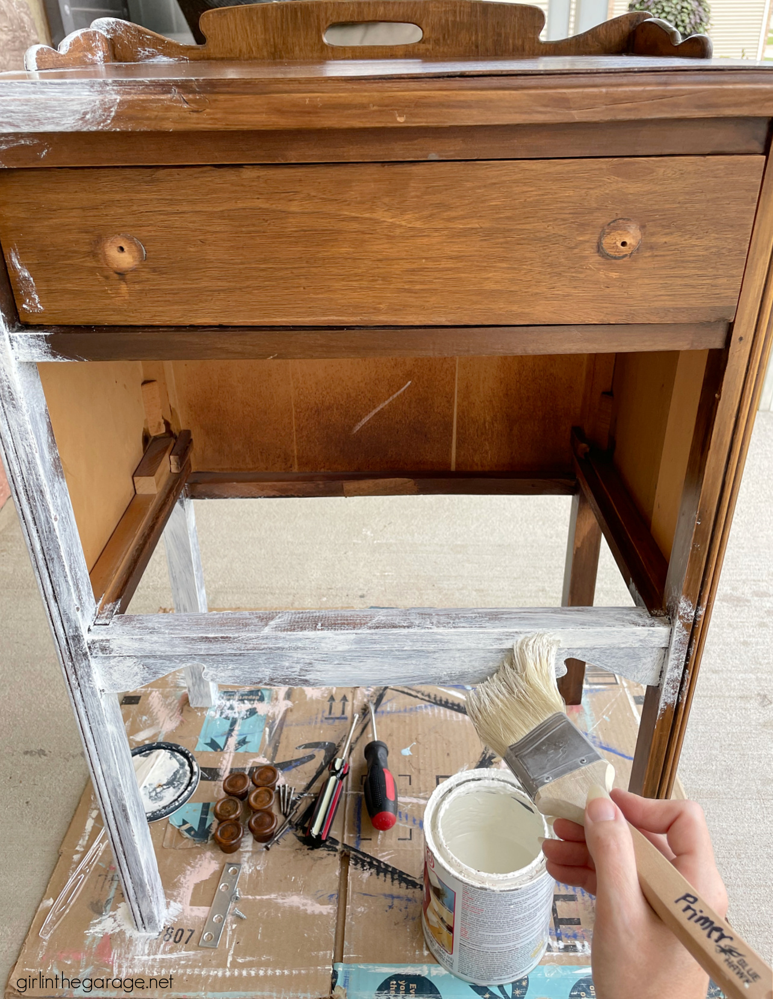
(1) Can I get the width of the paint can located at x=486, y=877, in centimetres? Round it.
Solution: 10 cm, roughly.
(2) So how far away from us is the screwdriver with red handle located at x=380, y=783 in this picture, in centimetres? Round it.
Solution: About 99 cm from the camera.
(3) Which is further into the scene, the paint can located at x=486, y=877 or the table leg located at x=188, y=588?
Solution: The table leg sits farther back.
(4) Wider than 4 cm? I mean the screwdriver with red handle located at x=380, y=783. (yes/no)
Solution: no
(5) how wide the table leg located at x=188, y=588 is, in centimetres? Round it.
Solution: Approximately 3 cm.
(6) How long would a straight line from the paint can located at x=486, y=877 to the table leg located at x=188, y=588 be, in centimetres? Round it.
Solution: Approximately 47 cm.
